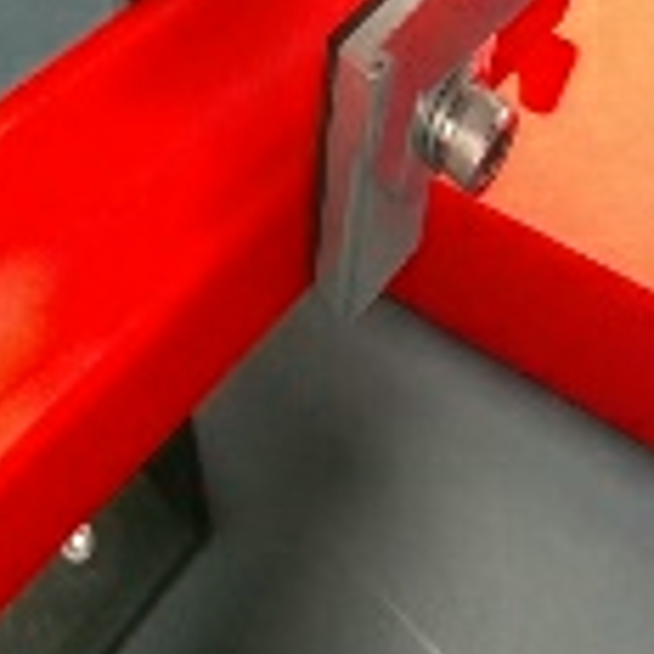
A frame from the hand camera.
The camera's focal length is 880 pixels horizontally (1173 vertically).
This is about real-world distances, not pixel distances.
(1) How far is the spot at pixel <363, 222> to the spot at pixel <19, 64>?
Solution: roughly 24.5 cm
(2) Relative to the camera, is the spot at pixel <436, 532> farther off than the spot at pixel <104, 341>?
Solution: yes
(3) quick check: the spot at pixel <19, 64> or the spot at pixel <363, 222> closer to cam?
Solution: The spot at pixel <363, 222> is closer.
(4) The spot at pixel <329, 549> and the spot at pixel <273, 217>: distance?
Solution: About 13.4 cm apart.
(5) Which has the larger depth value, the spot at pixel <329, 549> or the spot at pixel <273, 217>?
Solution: the spot at pixel <329, 549>
